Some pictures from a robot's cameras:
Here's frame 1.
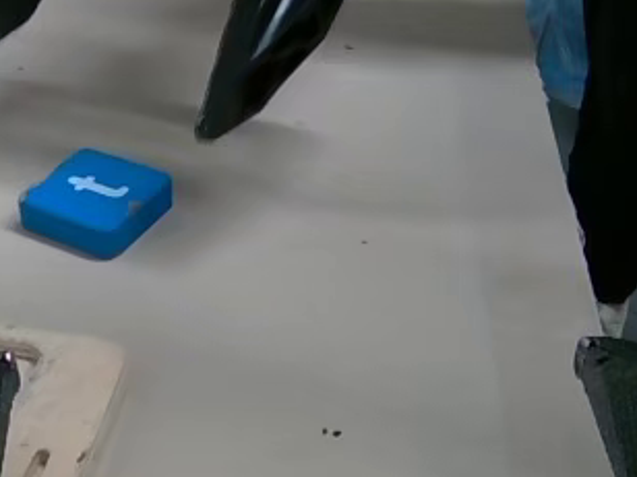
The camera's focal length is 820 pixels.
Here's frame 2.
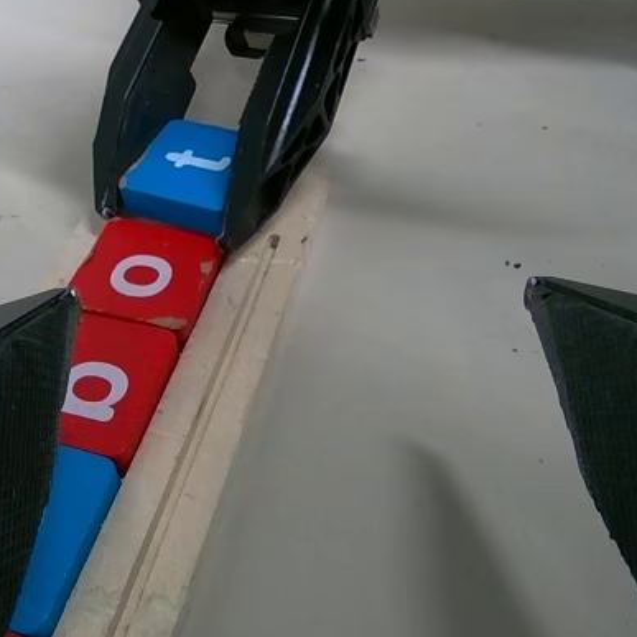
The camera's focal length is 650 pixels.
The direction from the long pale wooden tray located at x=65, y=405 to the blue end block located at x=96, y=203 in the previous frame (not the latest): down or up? up
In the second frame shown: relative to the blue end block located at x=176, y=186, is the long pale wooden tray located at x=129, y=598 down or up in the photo down
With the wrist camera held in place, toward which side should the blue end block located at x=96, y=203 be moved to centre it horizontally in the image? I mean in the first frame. right
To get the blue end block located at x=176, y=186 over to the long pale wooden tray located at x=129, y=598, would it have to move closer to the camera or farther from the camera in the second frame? closer
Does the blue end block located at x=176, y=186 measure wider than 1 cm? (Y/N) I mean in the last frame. Y
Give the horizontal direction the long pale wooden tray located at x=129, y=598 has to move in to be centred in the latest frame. right
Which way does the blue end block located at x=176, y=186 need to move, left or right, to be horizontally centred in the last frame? right
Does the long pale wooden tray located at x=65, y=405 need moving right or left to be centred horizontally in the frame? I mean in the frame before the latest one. right
